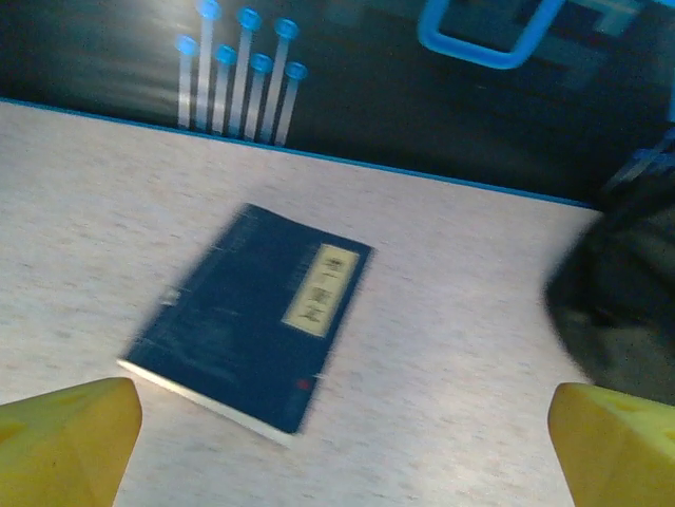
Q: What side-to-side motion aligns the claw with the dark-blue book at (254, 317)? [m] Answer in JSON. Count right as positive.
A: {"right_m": -0.068}
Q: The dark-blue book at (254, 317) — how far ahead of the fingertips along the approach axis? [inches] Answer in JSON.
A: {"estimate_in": 7.5}
